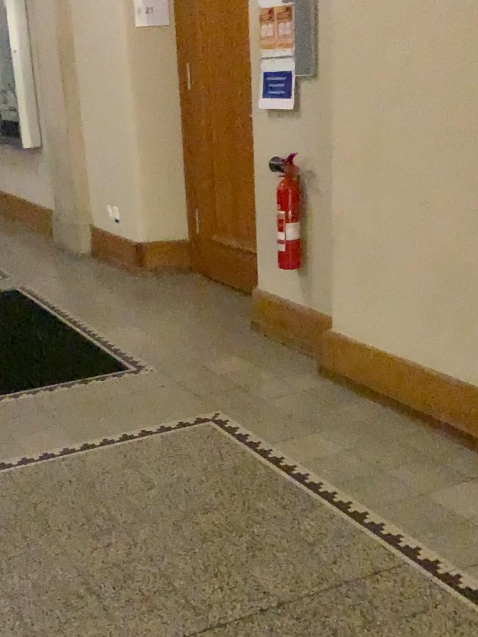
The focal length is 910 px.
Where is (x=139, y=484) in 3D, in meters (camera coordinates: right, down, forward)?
(-0.33, 0.56, 3.01)

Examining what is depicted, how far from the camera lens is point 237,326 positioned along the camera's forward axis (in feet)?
15.7

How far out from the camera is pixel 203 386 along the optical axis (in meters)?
3.95

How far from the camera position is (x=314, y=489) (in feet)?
9.66

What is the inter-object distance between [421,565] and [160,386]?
5.81 ft

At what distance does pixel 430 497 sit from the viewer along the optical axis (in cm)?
285

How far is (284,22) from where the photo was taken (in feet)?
13.4

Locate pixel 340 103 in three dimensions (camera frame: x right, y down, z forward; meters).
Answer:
(0.39, -0.83, 3.62)

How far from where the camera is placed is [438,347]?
3.34m

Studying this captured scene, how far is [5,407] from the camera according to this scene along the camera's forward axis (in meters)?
3.75

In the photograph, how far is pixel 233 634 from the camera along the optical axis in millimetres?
2182

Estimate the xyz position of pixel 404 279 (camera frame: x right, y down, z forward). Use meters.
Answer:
(0.62, -0.14, 3.45)

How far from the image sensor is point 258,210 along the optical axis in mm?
4614
